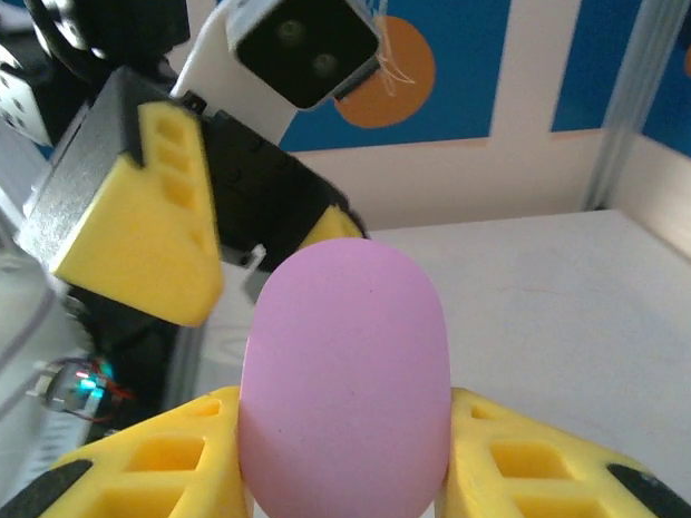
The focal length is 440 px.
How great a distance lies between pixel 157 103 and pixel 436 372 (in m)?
0.108

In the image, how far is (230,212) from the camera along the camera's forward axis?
0.604 feet

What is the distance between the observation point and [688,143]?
0.653 meters

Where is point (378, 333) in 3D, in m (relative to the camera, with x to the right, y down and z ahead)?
(0.006, 0.014, 0.085)

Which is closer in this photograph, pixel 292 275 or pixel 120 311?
pixel 292 275

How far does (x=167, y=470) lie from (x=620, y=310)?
639 mm

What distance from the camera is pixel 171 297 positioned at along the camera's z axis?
0.346 ft

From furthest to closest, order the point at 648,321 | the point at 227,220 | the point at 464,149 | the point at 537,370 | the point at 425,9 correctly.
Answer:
the point at 464,149 → the point at 425,9 → the point at 648,321 → the point at 537,370 → the point at 227,220

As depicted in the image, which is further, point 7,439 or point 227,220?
point 7,439

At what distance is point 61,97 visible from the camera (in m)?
0.161

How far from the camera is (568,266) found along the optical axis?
2.140 ft

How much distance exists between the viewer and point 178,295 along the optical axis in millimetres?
106

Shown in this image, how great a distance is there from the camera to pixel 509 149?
760 mm

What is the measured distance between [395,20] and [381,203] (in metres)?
0.291

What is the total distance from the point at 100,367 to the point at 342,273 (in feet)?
1.504

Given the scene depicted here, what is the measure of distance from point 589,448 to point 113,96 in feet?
0.432

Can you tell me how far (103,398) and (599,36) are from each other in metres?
0.839

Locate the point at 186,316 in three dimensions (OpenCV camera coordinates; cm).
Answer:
(-3.9, 1.4, 10.7)

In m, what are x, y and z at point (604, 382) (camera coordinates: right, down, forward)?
(0.285, 0.136, 0.480)

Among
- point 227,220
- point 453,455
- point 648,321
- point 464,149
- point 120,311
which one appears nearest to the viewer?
point 453,455

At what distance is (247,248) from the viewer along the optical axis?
19.7cm

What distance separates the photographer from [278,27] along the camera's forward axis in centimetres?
14.0

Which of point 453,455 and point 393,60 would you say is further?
point 393,60
